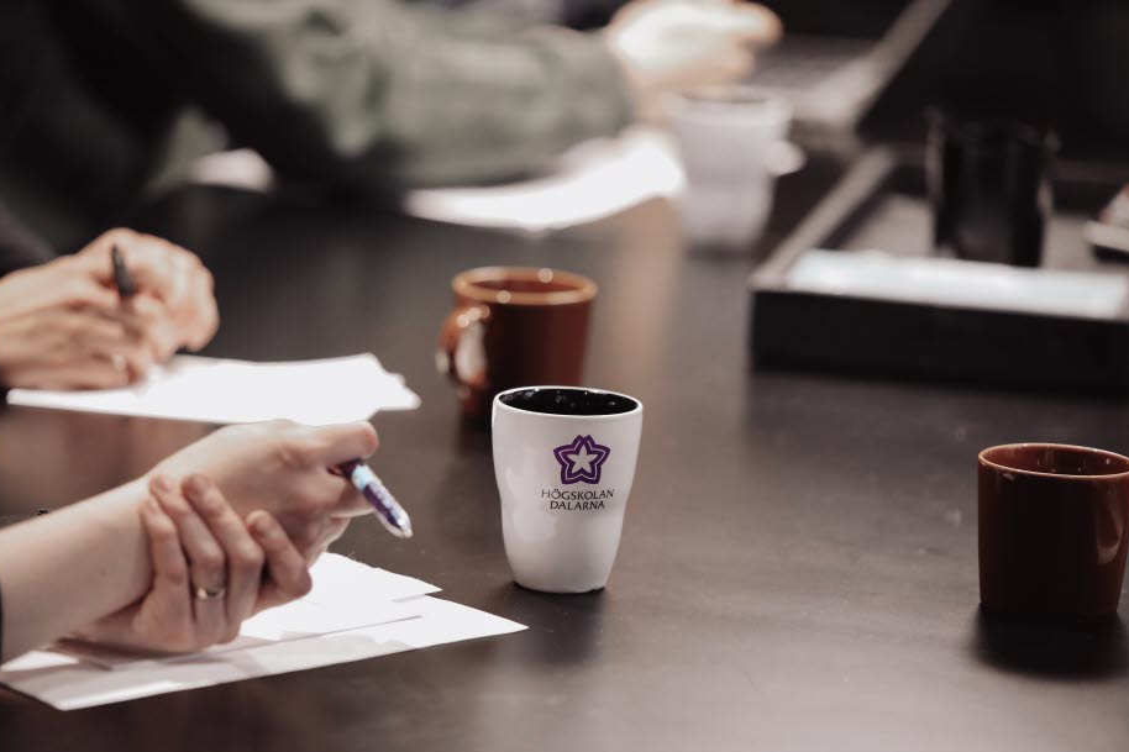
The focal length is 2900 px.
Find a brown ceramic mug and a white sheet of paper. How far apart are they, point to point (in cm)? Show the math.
Brown ceramic mug: at (1053, 527), depth ≈ 151.9 cm
White sheet of paper: at (245, 663), depth ≈ 143.5 cm
Gap in the image plane ≈ 42.1 cm
Depth gap = 151.9 - 143.5 = 8.4 cm
Straight-line distance = sqrt(gap in the image plane^2 + depth gap^2) = sqrt(42.1^2 + 8.4^2) = 42.9 cm
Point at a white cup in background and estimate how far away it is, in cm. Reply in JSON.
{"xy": [563, 482], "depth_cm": 153.0}
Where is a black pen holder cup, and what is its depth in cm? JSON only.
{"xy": [990, 188], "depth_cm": 226.0}
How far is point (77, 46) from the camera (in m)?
2.628
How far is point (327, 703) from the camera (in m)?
1.391
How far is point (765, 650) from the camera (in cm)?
148.0
